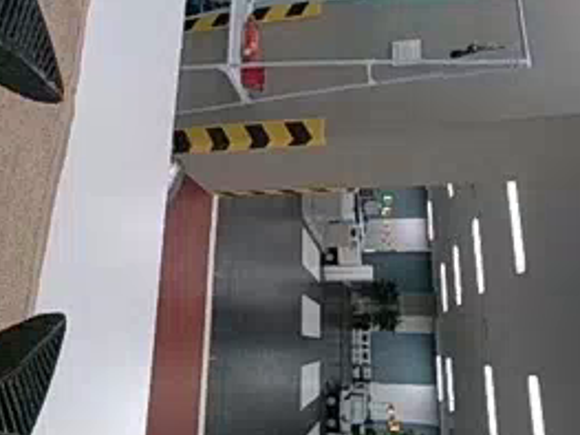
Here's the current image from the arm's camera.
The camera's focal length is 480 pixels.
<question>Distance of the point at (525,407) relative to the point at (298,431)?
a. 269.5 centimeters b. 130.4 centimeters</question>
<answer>a. 269.5 centimeters</answer>
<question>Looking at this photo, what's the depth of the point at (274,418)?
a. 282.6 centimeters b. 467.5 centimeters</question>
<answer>b. 467.5 centimeters</answer>
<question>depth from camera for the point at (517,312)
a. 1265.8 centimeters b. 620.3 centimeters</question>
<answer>b. 620.3 centimeters</answer>
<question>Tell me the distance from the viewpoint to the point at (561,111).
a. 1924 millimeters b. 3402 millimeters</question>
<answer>a. 1924 millimeters</answer>
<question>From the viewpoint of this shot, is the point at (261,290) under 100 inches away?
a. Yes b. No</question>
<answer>b. No</answer>
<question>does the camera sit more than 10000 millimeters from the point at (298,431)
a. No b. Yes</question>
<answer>a. No</answer>
